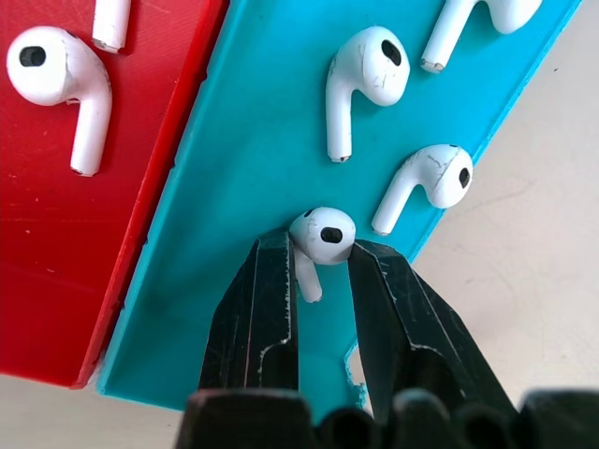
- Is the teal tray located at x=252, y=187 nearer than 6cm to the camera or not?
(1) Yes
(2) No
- (2) No
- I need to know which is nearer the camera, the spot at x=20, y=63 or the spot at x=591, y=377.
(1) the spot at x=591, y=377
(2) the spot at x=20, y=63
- (2) the spot at x=20, y=63
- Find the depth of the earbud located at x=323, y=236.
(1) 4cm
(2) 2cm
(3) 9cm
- (3) 9cm
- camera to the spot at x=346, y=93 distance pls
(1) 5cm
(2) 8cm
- (2) 8cm
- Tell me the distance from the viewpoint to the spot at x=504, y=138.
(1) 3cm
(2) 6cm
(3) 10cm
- (3) 10cm
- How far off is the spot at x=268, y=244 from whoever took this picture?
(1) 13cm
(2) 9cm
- (2) 9cm
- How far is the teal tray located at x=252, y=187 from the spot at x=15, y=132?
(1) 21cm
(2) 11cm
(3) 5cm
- (3) 5cm
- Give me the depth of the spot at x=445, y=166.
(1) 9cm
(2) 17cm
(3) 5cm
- (1) 9cm
